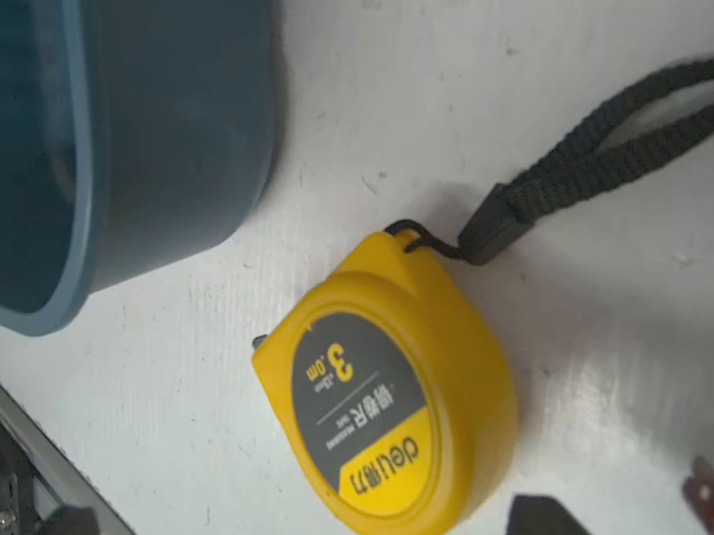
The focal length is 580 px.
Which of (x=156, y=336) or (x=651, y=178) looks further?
(x=156, y=336)

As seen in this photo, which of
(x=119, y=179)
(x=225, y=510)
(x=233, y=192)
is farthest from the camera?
(x=225, y=510)

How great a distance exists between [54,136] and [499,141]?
7.35 inches

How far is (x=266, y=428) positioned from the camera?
0.626 ft

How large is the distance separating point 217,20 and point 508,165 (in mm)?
71

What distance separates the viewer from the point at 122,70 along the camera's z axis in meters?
0.10

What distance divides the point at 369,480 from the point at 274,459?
7.2cm

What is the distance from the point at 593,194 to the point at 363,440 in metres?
0.06

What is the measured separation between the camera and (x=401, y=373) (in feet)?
0.39

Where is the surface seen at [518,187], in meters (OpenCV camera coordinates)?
(0.031, -0.016, 0.123)

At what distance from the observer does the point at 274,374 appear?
0.14 meters

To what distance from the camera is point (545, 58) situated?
0.12m

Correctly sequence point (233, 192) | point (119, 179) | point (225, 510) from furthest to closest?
point (225, 510) > point (233, 192) > point (119, 179)

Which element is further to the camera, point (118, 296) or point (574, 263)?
point (118, 296)

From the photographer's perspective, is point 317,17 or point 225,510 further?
point 225,510

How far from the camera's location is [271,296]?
176 millimetres

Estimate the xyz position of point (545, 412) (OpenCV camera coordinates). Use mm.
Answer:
(37, 27, 134)

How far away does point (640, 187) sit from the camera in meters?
0.11

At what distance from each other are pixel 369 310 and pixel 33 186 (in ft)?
0.54

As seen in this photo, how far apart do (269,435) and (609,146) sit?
0.13m

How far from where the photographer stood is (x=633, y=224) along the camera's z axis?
11.6 centimetres

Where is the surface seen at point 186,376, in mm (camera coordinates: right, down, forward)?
(-63, 37, 211)

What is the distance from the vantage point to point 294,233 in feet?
0.54
